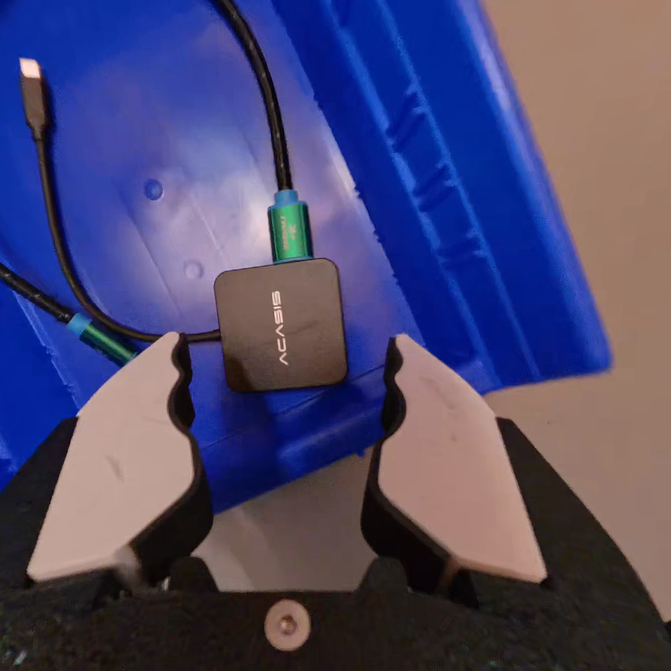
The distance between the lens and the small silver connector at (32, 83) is 6.7 inches.
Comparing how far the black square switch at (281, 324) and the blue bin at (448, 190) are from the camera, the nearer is the blue bin.
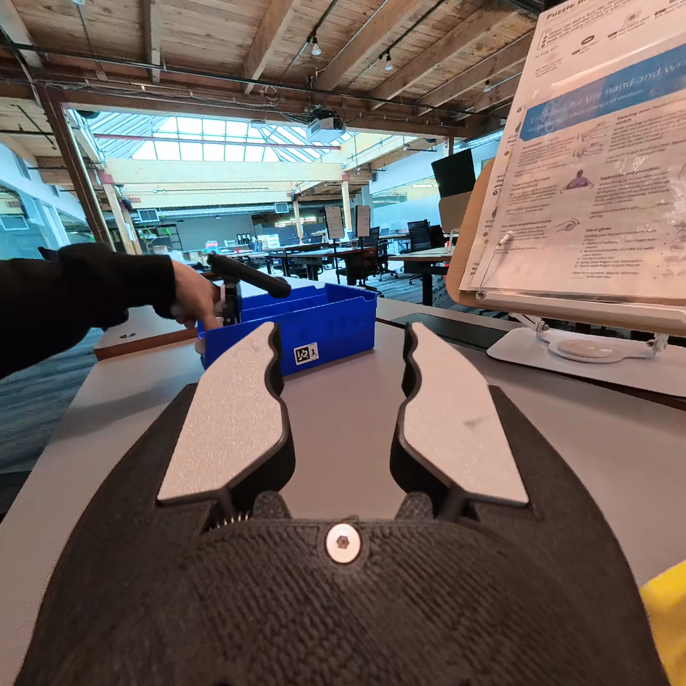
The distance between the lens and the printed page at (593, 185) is 13.1 inches.
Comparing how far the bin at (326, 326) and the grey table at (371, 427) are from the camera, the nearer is the grey table.
